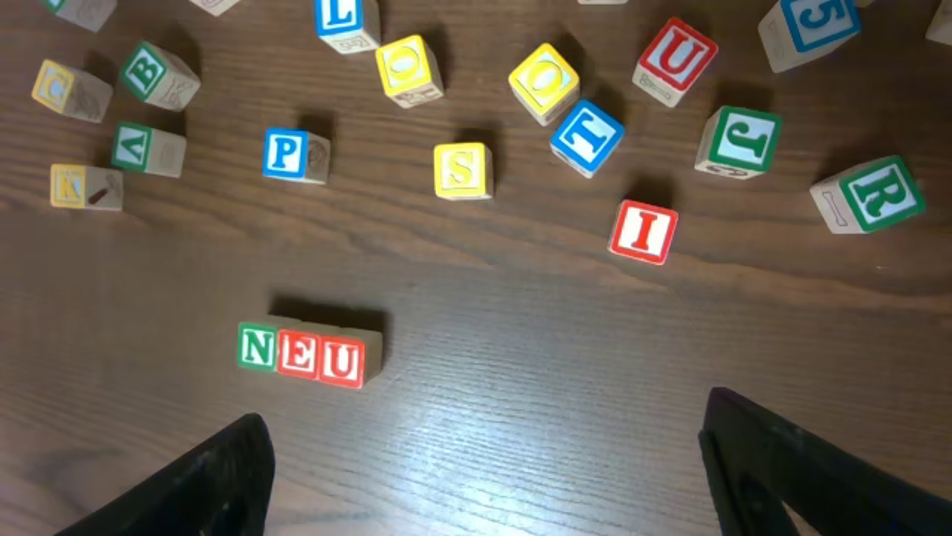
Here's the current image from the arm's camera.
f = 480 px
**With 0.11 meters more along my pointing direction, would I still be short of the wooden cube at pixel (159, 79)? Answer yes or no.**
Yes.

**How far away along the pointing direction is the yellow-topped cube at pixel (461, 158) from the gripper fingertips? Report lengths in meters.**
Approximately 0.208 meters.

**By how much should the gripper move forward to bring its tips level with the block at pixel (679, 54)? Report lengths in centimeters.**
Approximately 20.4 centimeters.

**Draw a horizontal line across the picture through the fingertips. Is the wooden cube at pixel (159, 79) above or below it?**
Above.

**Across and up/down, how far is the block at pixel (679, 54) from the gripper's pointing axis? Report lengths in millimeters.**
108 millimeters to the right, 68 millimeters up.

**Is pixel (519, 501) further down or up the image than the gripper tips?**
Down.

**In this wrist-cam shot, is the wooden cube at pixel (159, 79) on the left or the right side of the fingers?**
Left.

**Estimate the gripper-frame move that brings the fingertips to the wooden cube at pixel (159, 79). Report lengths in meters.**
0.211 meters to the left, 0.052 meters up, 0.270 meters forward.

